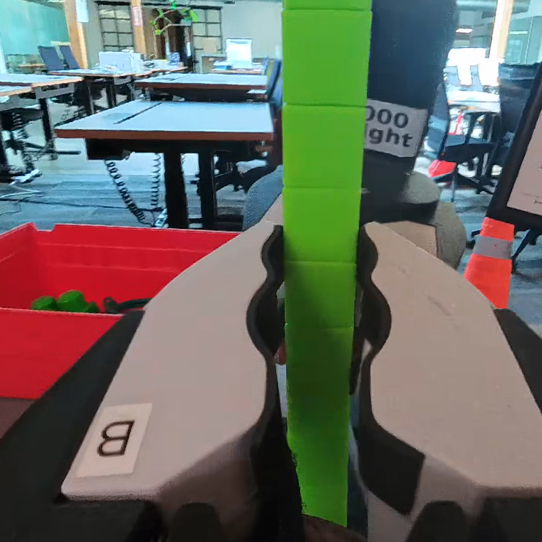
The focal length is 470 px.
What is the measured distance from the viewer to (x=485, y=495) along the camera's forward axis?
0.06 meters

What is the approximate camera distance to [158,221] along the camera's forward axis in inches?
116.81

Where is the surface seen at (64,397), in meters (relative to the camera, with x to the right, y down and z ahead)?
(-0.032, 0.020, 0.081)

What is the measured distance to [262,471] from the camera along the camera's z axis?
74 millimetres

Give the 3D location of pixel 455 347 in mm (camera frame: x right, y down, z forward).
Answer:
(34, 14, 82)

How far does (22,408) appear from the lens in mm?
456

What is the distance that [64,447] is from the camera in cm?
7.2

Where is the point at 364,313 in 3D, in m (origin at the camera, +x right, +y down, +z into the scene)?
(0.022, 0.010, 0.106)

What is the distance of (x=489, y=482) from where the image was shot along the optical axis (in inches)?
2.38

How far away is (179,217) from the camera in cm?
192.7

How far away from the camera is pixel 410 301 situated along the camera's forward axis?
0.09m

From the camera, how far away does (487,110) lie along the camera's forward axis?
3223mm
